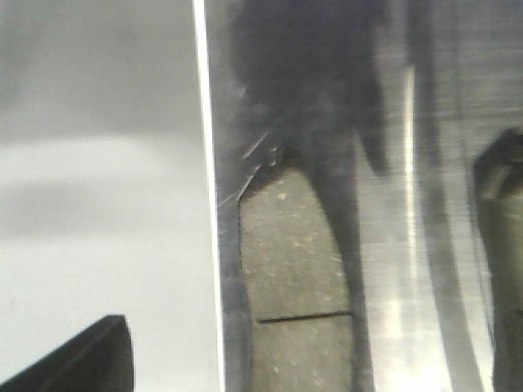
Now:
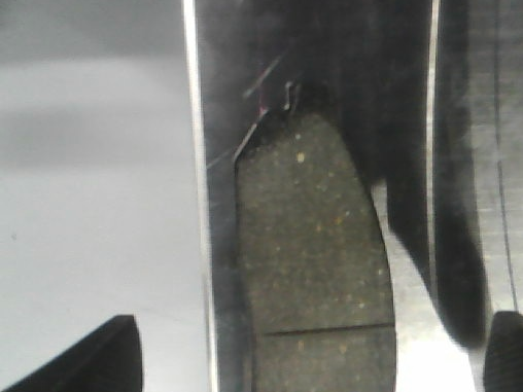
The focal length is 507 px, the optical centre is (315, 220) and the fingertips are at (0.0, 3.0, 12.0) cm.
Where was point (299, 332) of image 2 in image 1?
[284, 319]
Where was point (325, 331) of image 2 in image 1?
[302, 318]
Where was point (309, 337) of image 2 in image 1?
[291, 323]
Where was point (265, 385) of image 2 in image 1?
[259, 359]
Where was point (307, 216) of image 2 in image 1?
[287, 236]
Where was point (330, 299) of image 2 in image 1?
[305, 295]
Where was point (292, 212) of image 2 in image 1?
[277, 233]
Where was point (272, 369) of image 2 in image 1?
[264, 347]
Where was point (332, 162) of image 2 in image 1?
[304, 198]
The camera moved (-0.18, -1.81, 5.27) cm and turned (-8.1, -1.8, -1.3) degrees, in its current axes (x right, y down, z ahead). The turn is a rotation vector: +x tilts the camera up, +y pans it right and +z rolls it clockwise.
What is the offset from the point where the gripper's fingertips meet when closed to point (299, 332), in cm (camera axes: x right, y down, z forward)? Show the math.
In image 1: (284, 319)
Lens distortion: small
Corrected for the turn = (284, 319) rotated by (8.1, 1.8, 1.3) degrees = (299, 245)
Shift in y = 245 - 332 = -87 px
Pixels from centre = 245 - 220 = 25 px
Depth = (focal length * move down - pixels from centre * move ahead) / shift = (507 * (-1.81) - 25 * 5.27) / (-87) = (-917.67 - 131.75) / (-87) = -1049.42 / (-87) = 12.1 cm
Right of the camera = (x - centre x) * depth / focal length = (299 - 315) * 12.1 / 507 = -0.4 cm
Down from the camera = (y - centre y) * depth / focal length = (332 - 220) * 12.1 / 507 = 2.7 cm
From the fingertips = (right, down, depth) - fingertips = (-0.4, 2.7, 12.1) - (0.0, 3.0, 12.0) = (-0.4, -0.3, 0.1) cm
If I closed now, would that point be between the fingertips? yes
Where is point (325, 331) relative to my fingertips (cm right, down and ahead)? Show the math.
In image 1: (302, 318)
Lens distortion: small
Corrected for the turn = (302, 318) rotated by (8.1, 1.8, 1.3) degrees = (317, 245)
Shift in y = 245 - 331 = -86 px
Pixels from centre = 245 - 220 = 25 px
Depth = (focal length * move down - pixels from centre * move ahead) / shift = (507 * (-1.81) - 25 * 5.27) / (-86) = (-917.67 - 131.75) / (-86) = -1049.42 / (-86) = 12.2 cm
Right of the camera = (x - centre x) * depth / focal length = (325 - 315) * 12.2 / 507 = 0.2 cm
Down from the camera = (y - centre y) * depth / focal length = (331 - 220) * 12.2 / 507 = 2.7 cm
From the fingertips = (right, down, depth) - fingertips = (0.2, 2.7, 12.2) - (0.0, 3.0, 12.0) = (0.2, -0.3, 0.2) cm
If I closed now, would that point be between the fingertips? yes
